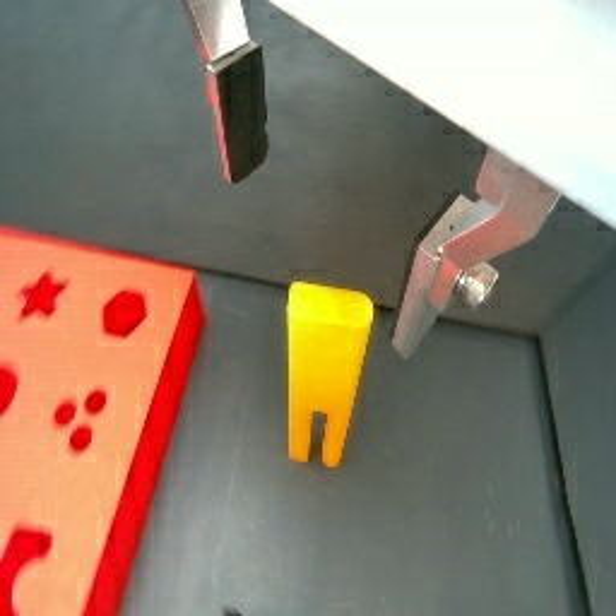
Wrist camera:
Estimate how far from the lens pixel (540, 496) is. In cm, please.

Approximately 28.5 centimeters

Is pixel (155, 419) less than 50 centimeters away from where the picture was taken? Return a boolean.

True

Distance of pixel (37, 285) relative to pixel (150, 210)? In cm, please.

Approximately 10.9 centimeters

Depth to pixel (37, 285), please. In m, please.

Approximately 0.303 meters

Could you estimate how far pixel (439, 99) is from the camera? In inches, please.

Approximately 2.6 inches

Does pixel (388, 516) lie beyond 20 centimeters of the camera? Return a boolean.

True

